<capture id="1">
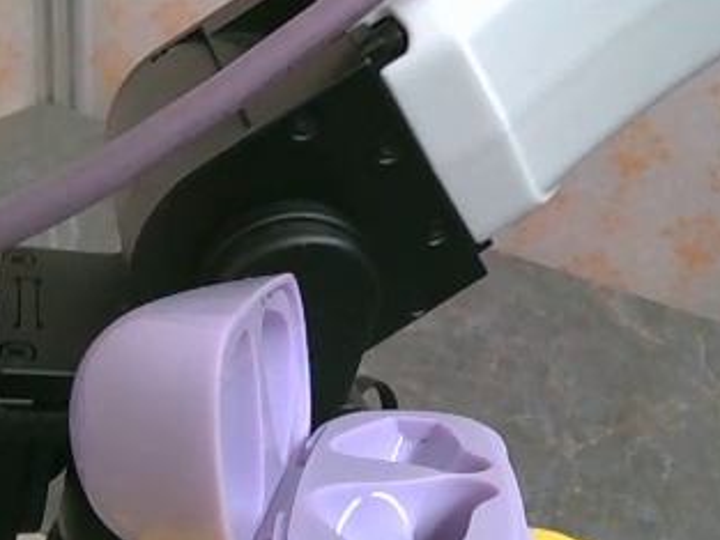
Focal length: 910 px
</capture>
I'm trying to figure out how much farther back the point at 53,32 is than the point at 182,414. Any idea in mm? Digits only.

802

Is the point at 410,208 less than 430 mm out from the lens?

Yep

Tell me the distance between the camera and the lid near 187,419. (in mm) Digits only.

64

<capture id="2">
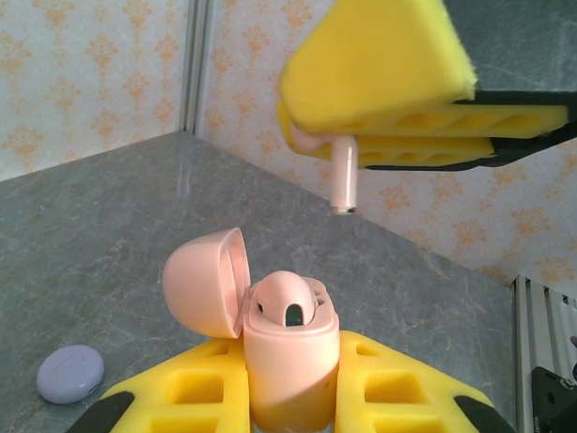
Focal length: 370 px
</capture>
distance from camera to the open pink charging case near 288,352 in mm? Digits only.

67

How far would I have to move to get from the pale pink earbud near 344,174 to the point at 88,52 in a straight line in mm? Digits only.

642

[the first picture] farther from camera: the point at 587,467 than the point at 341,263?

Yep

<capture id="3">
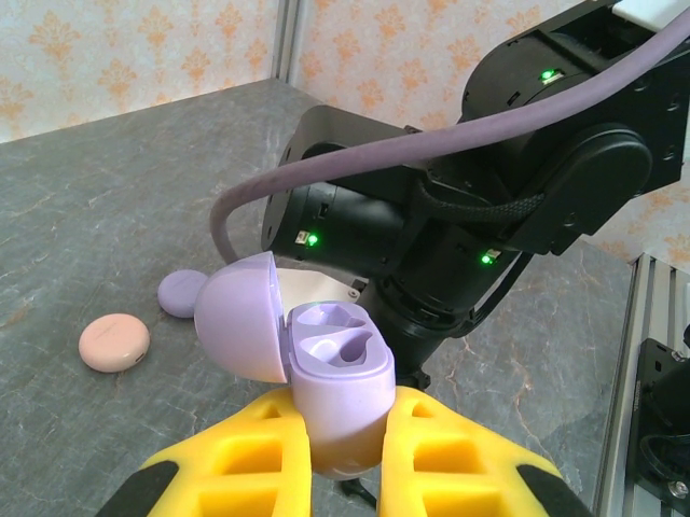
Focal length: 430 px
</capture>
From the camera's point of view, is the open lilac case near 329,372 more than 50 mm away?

Yep

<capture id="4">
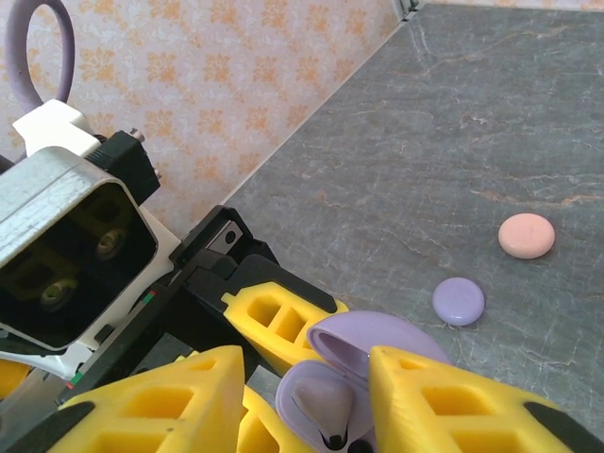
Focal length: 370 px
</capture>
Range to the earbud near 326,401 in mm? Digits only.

102

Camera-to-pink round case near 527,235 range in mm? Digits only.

365

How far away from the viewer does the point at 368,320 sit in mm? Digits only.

101

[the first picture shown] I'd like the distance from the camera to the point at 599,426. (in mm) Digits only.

558

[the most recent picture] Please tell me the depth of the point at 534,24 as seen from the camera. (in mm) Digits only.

544

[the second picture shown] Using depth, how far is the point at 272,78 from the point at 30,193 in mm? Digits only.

453

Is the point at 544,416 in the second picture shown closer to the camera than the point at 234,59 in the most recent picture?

Yep

